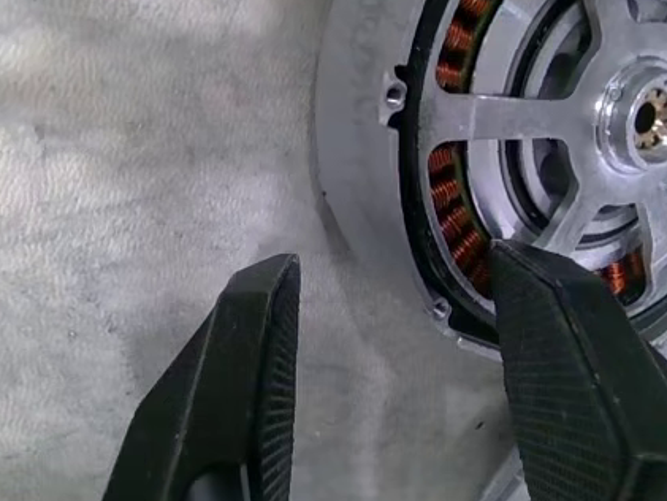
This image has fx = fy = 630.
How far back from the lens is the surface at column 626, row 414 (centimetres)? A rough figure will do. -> 6 cm
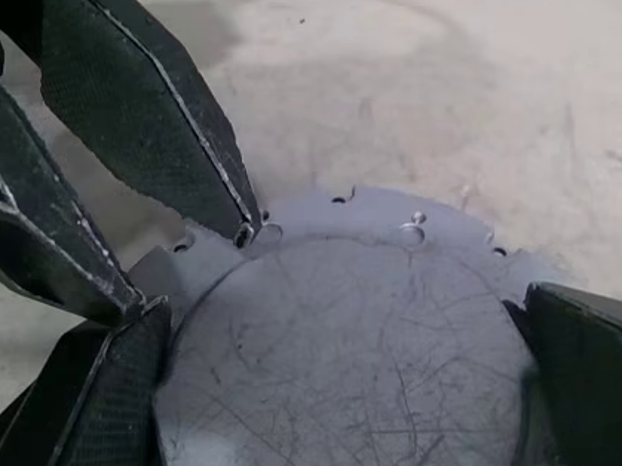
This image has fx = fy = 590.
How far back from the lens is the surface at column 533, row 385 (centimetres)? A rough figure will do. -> 9 cm
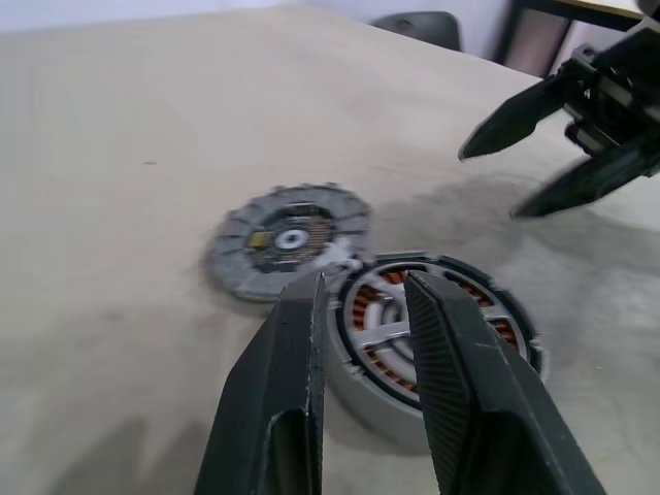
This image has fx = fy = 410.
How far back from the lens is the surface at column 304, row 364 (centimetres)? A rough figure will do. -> 7 cm
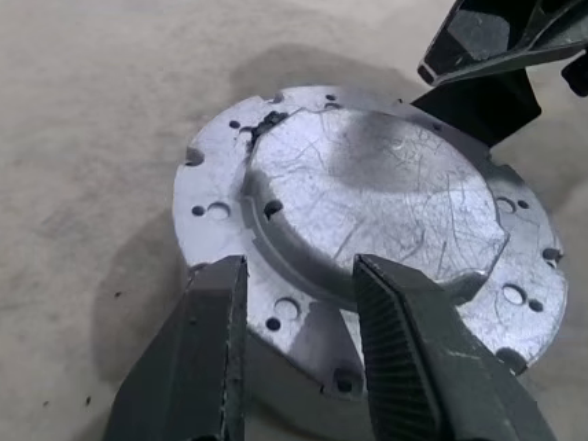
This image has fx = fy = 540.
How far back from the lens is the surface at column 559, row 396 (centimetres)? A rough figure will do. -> 13 cm
